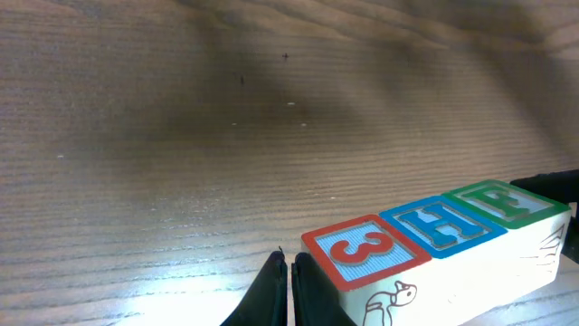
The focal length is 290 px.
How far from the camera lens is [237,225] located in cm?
19.6

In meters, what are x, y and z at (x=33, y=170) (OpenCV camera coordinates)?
(-0.143, 0.004, 0.161)

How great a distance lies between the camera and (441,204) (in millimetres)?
109

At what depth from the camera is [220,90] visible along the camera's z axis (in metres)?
0.198

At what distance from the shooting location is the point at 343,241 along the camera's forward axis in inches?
3.67

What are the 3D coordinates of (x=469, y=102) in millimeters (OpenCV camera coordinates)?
(168, -57, 275)

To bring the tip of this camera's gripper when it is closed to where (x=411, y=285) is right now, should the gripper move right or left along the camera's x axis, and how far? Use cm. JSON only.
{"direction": "right", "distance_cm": 3.5}

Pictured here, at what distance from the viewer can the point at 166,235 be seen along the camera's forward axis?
182 mm

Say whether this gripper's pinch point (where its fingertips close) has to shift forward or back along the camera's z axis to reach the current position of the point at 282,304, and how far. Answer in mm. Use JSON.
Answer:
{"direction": "back", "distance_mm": 25}

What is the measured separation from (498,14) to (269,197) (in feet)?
0.994

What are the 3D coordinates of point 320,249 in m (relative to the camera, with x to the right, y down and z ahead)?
(0.009, 0.026, 0.090)

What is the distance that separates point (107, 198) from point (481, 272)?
187 millimetres

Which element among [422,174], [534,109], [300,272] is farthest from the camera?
[534,109]

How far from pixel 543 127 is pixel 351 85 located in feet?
0.769

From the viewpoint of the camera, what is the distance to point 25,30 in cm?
16.4

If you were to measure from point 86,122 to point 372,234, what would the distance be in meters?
0.171

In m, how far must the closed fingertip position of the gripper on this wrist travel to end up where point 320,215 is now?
0.124

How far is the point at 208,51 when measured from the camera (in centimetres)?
19.7

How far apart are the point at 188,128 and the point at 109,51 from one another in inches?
2.56

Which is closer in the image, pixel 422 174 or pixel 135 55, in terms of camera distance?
pixel 135 55

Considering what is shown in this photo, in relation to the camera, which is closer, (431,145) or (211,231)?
(211,231)

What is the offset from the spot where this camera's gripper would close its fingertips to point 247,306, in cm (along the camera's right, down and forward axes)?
(-0.8, -0.4, -3.5)

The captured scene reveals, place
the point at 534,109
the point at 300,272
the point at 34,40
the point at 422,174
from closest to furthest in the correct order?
1. the point at 300,272
2. the point at 34,40
3. the point at 422,174
4. the point at 534,109

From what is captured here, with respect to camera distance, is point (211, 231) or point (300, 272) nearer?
point (300, 272)

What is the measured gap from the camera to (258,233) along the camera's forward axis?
200mm

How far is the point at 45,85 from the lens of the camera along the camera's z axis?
165 millimetres

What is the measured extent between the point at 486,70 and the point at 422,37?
0.265 feet
